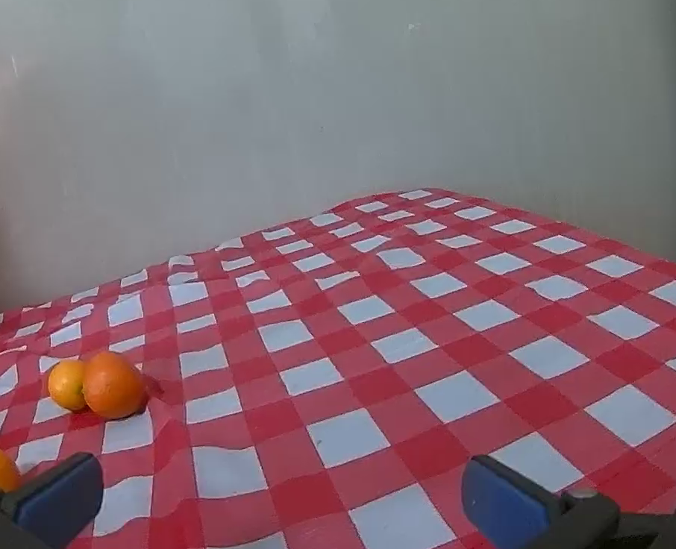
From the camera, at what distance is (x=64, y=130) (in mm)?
529

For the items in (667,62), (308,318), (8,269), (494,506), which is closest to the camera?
(494,506)

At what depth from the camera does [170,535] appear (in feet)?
0.625

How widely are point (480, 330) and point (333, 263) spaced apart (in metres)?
0.182

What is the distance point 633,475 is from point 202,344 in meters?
0.278

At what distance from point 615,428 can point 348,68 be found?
514 mm

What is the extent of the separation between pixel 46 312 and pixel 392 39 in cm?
48.7

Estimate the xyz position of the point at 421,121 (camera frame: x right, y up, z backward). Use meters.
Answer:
(0.102, 0.186, -0.652)

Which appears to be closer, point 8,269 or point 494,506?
point 494,506

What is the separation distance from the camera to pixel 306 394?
0.927 ft

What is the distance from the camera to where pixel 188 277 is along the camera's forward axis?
49.9cm

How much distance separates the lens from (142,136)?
0.558 meters

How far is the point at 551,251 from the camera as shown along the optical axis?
39.5 centimetres

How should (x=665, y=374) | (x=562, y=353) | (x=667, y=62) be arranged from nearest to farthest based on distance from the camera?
(x=665, y=374), (x=562, y=353), (x=667, y=62)

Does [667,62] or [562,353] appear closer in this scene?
[562,353]

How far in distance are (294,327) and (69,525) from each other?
0.869ft

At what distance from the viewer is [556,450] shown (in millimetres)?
200

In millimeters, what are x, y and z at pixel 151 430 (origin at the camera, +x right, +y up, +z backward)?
(-98, -81, -273)

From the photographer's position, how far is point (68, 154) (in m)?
0.536

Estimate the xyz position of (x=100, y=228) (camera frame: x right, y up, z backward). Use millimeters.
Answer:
(-257, 54, -566)

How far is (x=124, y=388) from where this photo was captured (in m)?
0.282

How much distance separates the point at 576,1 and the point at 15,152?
2.466ft
